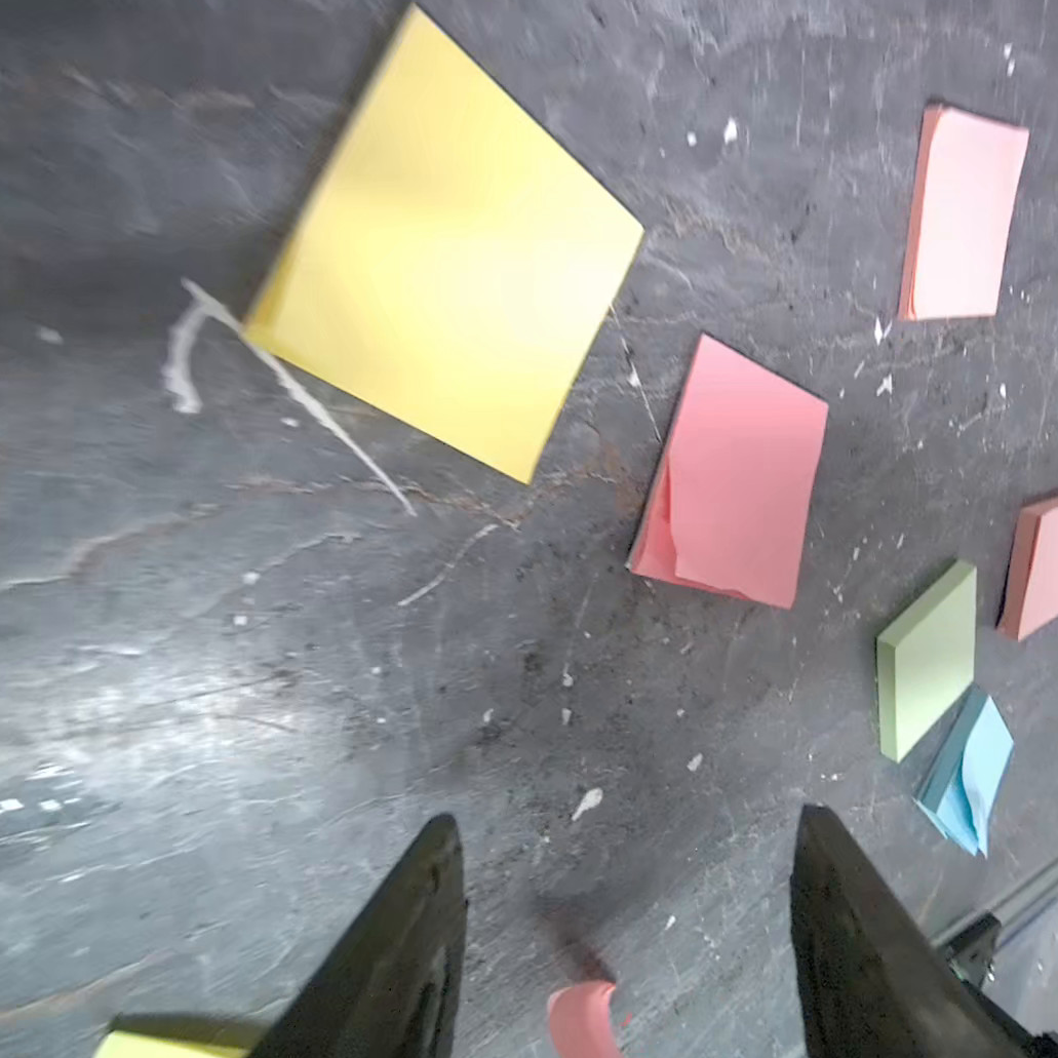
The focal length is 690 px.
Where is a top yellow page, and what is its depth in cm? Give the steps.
Position in the image: (458, 257)
Endpoints: (383, 410), (532, 119)
Size in the image = sqrt((532 - 383)^2 + (410 - 119)^2) = 327 px
Real size: about 7.6 cm
Distance = focal length * real size / size in the image = 690 * 7.6 / 327 = 16.0 cm
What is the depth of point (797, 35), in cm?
21.9
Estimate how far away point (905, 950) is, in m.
0.071
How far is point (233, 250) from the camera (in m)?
0.141
